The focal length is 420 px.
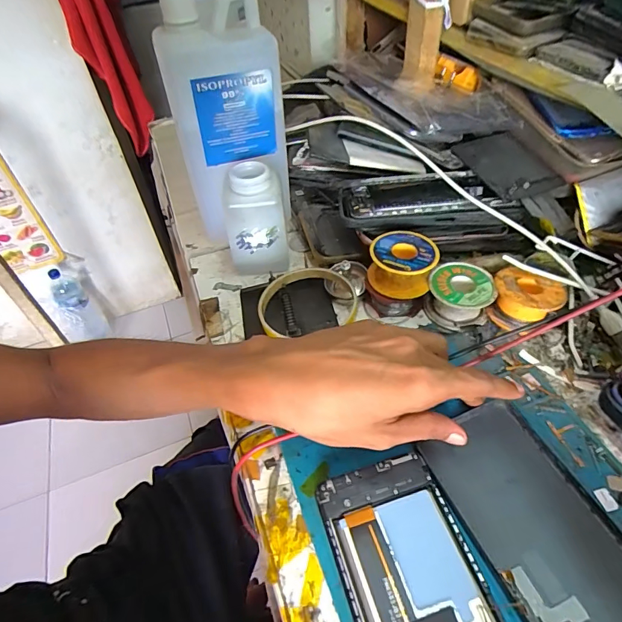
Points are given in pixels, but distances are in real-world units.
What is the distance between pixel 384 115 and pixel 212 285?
243 mm

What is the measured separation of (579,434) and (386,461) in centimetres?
13.5

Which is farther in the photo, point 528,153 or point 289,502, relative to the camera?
point 528,153

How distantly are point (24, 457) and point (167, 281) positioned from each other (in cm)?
72.4

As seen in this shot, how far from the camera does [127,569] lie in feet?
1.524

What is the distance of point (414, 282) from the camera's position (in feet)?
1.133

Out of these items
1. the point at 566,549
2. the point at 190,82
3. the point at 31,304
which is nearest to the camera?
the point at 566,549

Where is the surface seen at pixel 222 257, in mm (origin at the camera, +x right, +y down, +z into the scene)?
(-92, -56, 432)

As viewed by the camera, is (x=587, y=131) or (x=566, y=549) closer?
(x=566, y=549)

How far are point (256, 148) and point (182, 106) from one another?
72mm

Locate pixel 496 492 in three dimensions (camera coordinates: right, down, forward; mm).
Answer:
(115, 112, 257)

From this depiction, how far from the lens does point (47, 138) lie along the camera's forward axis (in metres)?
1.175

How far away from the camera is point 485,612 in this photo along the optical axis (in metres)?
0.213

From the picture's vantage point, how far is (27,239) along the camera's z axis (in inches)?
52.81

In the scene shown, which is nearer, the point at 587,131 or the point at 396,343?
the point at 396,343

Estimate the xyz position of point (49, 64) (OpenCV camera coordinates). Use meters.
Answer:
(-0.651, -0.613, 1.034)

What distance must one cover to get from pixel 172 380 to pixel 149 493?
353 millimetres

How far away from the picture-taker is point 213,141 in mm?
376

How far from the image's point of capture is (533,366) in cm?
31.9

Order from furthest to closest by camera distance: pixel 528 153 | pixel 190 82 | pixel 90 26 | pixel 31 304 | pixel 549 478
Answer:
pixel 90 26, pixel 31 304, pixel 528 153, pixel 190 82, pixel 549 478

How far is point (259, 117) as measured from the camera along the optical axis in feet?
1.224

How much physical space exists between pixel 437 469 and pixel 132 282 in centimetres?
153.7

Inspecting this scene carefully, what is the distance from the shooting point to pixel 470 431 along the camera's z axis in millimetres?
284
